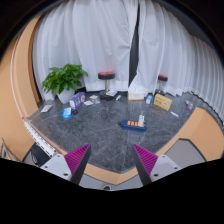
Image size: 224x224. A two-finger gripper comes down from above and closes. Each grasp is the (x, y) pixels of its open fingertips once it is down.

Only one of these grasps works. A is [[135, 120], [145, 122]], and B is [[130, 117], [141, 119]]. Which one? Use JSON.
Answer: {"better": "A", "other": "finger_hits_object"}

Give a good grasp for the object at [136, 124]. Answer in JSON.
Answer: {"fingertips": [[135, 120], [146, 122]]}

